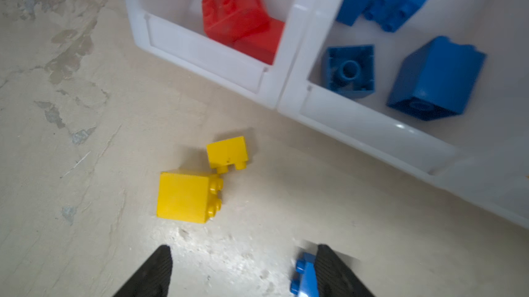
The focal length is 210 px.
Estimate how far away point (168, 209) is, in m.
0.154
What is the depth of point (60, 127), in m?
0.205
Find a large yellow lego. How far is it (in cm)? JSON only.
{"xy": [184, 198], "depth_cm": 15.3}
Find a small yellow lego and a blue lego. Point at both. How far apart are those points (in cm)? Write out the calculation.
Small yellow lego: pixel (227, 151), depth ≈ 16.7 cm
Blue lego: pixel (303, 282), depth ≈ 15.5 cm
Gap across the image ≈ 10.7 cm
Depth gap = 16.7 − 15.5 = 1.2 cm
Distance = √(gap across the image² + depth gap²) = √(10.7² + 1.2²) = 10.8 cm
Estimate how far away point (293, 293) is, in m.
0.160
